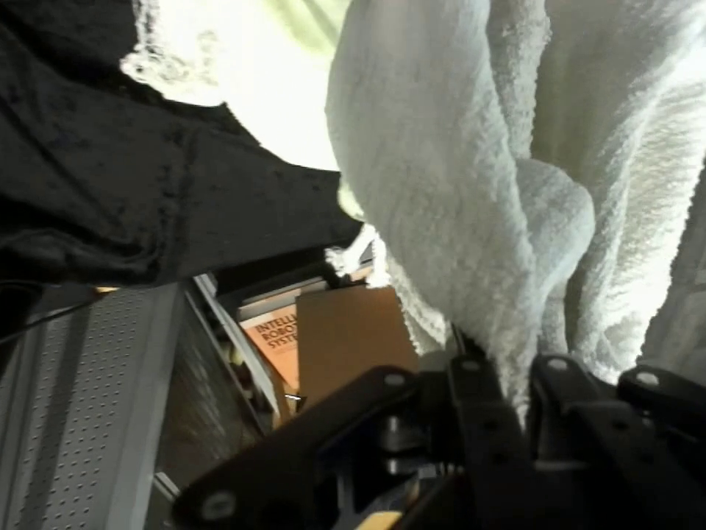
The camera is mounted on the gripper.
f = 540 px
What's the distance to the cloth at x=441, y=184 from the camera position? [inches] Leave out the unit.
5.7
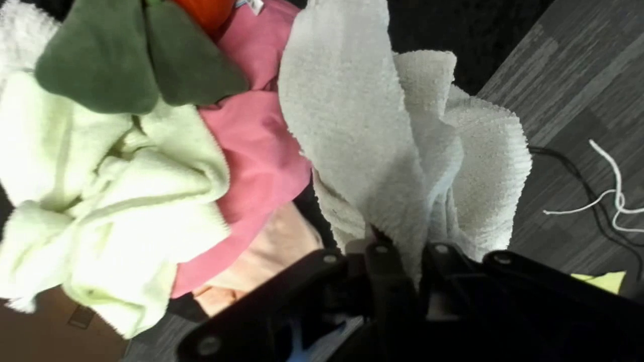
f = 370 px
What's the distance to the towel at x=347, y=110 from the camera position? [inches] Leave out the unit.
6.0
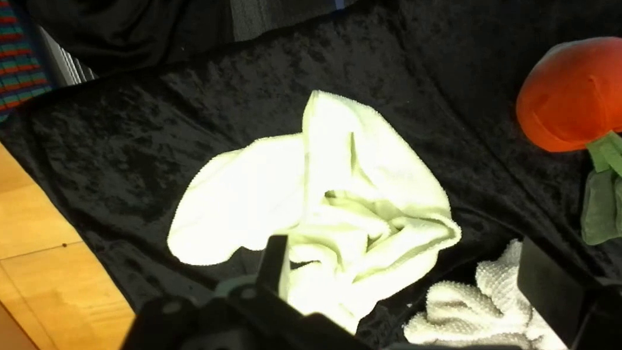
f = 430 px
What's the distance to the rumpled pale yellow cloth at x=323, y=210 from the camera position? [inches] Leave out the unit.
14.6
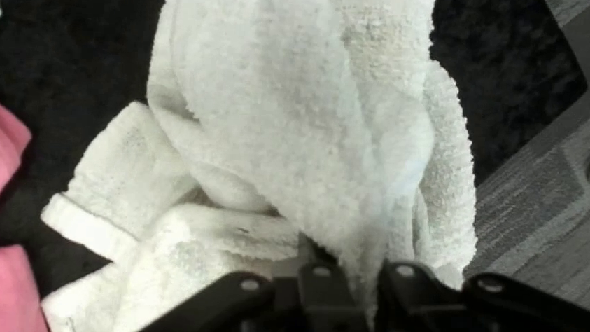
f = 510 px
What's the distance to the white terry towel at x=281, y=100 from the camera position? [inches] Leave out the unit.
6.0
